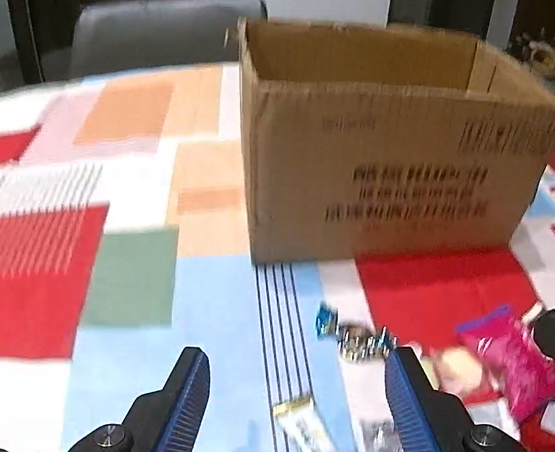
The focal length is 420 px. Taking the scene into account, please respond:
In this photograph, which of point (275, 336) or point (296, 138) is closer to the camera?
point (296, 138)

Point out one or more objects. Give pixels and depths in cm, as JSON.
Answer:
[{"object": "blue-ended candy", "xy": [353, 335], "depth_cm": 26.1}, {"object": "gold-edged white packet", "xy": [311, 442], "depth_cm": 21.2}, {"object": "open cardboard box", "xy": [397, 155], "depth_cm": 25.8}, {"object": "pink packet", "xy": [509, 363], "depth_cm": 22.8}]

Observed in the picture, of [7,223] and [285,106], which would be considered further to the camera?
[7,223]

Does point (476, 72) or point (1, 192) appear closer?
point (476, 72)

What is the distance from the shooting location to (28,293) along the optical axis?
0.970 feet

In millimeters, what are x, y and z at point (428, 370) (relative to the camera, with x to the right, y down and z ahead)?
(97, 92, 246)

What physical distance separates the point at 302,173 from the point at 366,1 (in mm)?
1291

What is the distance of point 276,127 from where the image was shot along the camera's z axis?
0.236 m

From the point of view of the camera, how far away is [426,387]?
0.304 feet

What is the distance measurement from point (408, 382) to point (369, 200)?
0.198 m

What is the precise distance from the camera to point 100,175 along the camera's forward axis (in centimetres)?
41.7

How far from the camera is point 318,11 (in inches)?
50.91

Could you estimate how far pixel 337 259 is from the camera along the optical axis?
0.326 m

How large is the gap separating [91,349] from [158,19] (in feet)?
2.014

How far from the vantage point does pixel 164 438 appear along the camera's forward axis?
0.253ft

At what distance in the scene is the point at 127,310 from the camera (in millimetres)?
288

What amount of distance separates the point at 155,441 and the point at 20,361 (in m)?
0.243

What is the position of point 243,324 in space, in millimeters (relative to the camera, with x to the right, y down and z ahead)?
(-24, 68, 283)
